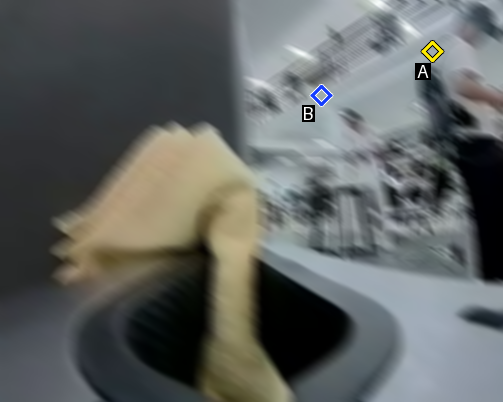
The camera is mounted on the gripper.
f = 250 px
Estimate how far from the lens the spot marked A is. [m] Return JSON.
{"result_m": 2.73}
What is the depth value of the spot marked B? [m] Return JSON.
{"result_m": 4.50}
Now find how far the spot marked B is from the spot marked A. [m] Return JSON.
{"result_m": 2.17}
